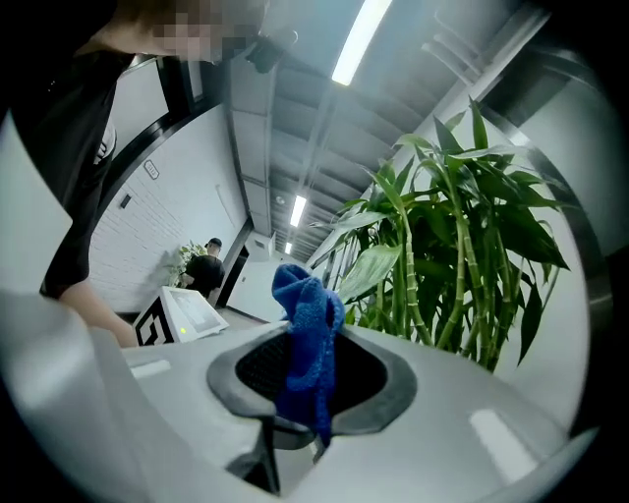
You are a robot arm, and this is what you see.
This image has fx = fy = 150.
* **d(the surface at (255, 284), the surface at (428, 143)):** 5.8 m
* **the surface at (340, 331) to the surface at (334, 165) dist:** 2.6 m
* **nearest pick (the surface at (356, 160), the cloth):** The cloth
